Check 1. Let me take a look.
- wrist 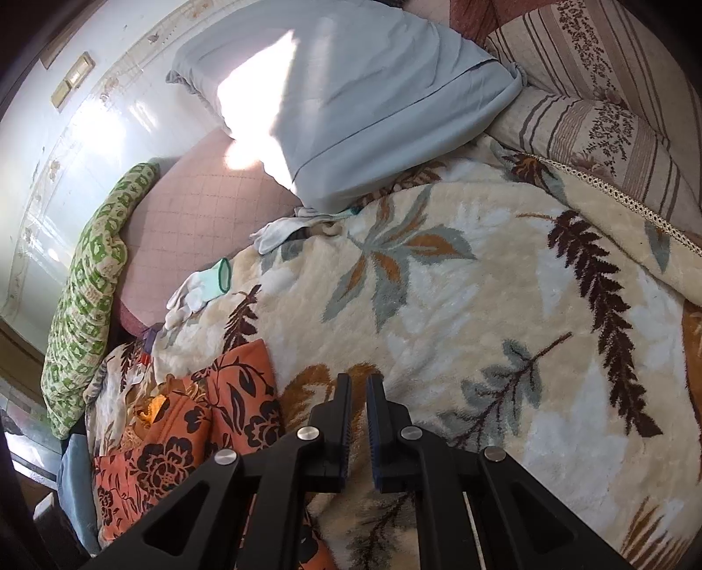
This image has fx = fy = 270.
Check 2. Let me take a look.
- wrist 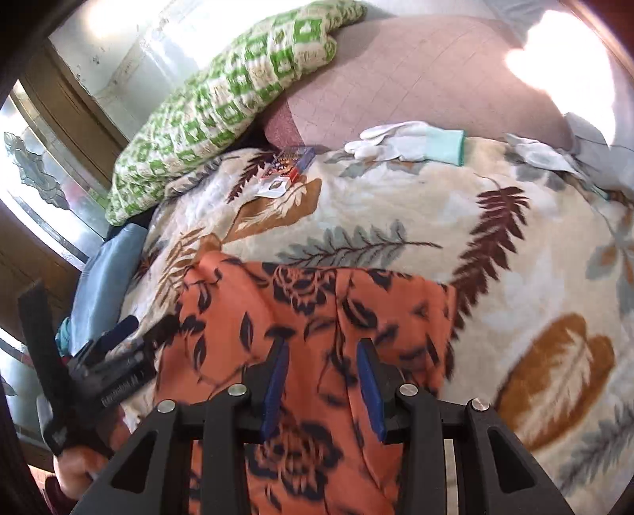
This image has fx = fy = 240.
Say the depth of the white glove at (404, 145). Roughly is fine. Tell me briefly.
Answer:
29cm or so.
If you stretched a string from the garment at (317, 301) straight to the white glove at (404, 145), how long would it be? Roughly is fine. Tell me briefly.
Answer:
Roughly 26cm.
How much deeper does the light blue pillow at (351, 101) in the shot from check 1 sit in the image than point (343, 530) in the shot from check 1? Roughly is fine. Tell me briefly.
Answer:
Just about 8cm.
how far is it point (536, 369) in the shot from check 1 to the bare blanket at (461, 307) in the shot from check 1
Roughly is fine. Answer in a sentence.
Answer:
It comes to 8cm.
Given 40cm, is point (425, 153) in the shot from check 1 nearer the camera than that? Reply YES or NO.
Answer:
YES.
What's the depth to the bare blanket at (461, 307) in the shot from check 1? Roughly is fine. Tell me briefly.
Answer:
About 21cm.
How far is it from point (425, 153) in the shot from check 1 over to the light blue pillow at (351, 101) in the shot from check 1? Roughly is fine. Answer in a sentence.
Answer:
That's roughly 10cm.
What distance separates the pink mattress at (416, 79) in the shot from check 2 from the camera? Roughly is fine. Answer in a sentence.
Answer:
It's 24cm away.
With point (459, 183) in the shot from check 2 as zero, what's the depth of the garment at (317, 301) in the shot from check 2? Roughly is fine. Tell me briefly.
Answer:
Something like -7cm.
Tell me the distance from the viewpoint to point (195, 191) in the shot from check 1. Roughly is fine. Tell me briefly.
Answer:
Approximately 36cm.
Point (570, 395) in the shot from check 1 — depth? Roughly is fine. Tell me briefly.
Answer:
Roughly 13cm from the viewpoint.
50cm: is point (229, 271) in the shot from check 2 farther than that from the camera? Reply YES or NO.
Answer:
NO.
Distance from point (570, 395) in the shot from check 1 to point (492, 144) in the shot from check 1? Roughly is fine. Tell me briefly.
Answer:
Looks like 30cm.
